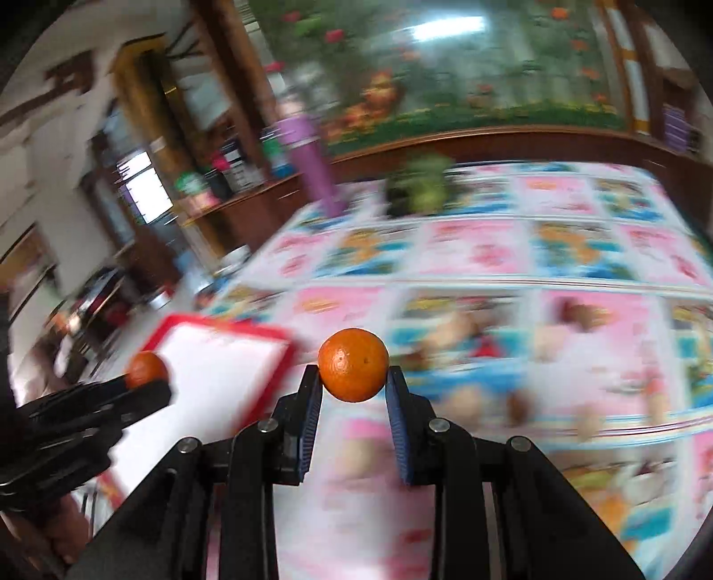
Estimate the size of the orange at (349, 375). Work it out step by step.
Physical size ~ 3.2 cm
Endpoints: (345, 401), (359, 329)
Size in the image = sqrt((359 - 345)**2 + (401 - 329)**2) = 73 px
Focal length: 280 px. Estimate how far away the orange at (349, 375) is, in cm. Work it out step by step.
Distance = focal length * physical size / size in the image = 280 * 3.2 / 73 = 12.3 cm
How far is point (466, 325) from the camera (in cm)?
22.3
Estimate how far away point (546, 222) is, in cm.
28.8
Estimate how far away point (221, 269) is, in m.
1.88
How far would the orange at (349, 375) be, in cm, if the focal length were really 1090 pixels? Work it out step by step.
Distance = focal length * physical size / size in the image = 1090 * 3.2 / 73 = 47.8 cm
